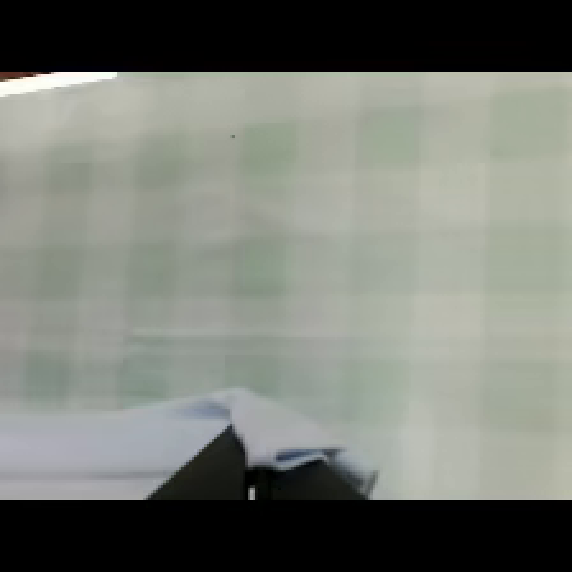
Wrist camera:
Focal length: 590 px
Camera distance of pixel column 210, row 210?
It's 40.1 centimetres away.
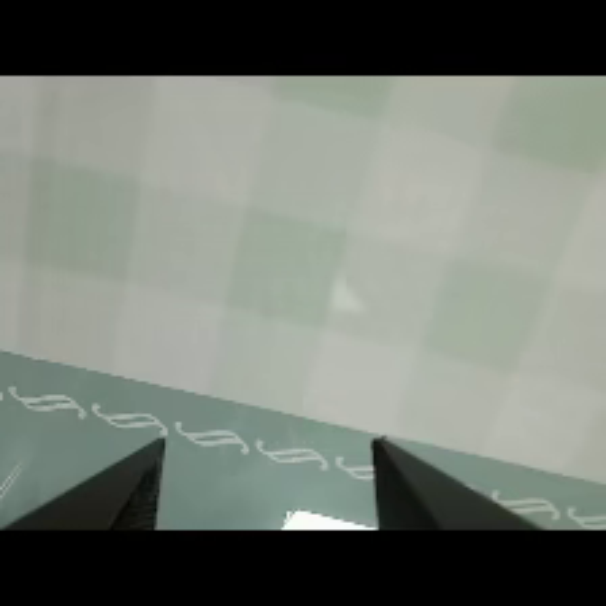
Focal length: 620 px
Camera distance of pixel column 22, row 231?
It's 24.0 centimetres away.
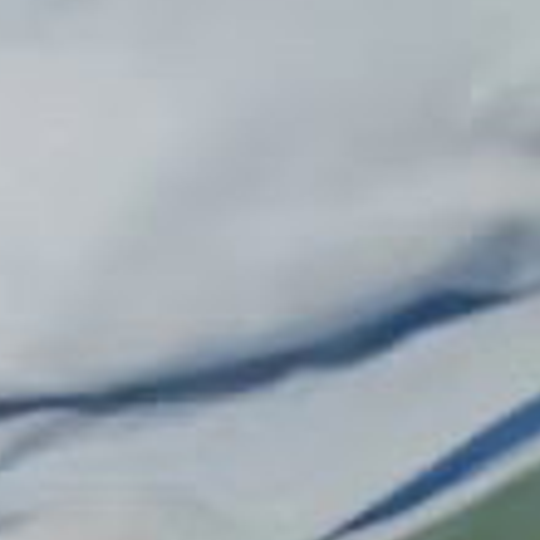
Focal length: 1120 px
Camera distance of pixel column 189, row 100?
It's 31.3 centimetres away.
